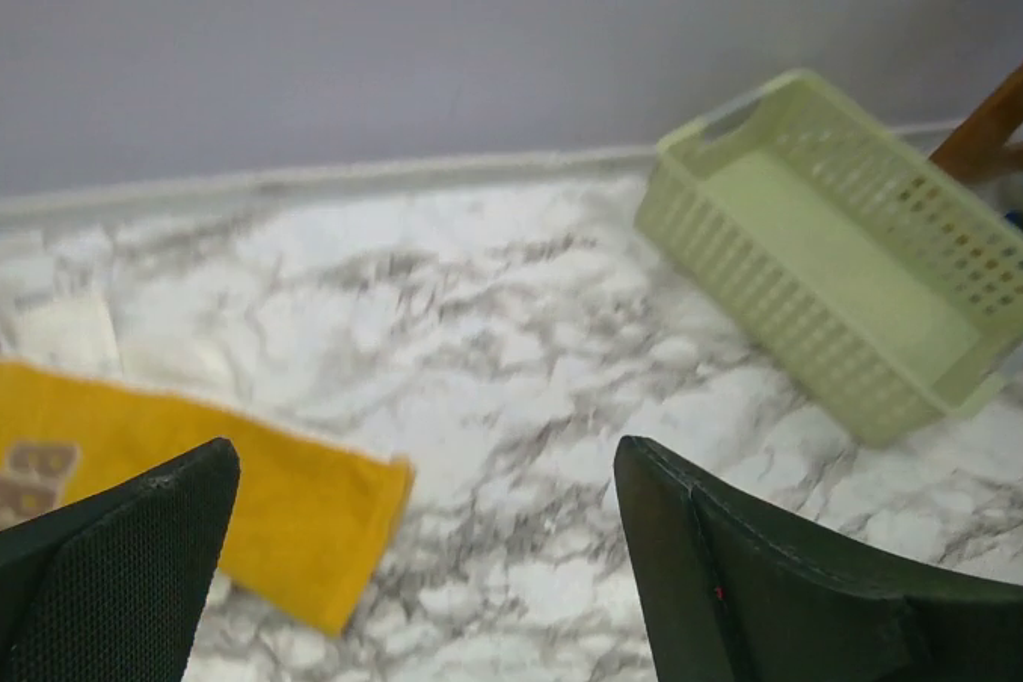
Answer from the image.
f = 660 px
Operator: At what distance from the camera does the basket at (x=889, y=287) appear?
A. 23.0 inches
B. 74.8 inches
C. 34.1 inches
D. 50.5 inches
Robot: A
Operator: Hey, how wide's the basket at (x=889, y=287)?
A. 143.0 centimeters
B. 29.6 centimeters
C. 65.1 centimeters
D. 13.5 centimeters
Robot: B
